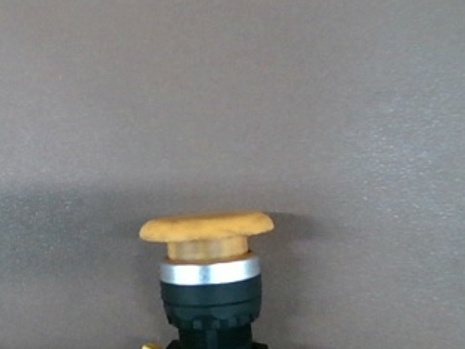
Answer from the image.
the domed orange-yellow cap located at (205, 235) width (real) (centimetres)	1.3
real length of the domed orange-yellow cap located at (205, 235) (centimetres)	3.1
